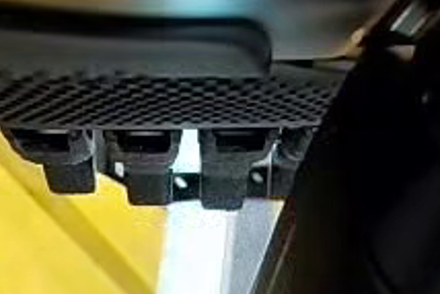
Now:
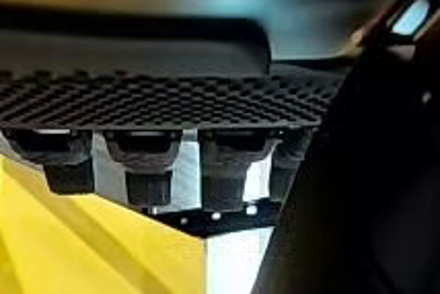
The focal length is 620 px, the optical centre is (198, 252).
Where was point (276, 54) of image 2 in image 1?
on the gripper
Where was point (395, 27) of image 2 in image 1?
on the gripper
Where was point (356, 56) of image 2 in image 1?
on the gripper
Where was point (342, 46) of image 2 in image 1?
on the gripper
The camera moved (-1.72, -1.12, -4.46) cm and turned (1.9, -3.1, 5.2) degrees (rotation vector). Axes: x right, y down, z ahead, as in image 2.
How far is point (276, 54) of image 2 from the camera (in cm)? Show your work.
Same point in image 1: it moves with the camera, so can't triangulate
Depth by eye ≈ 6.5 cm
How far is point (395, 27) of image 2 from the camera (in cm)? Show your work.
Same point in image 1: it moves with the camera, so can't triangulate
Depth by eye ≈ 6.0 cm
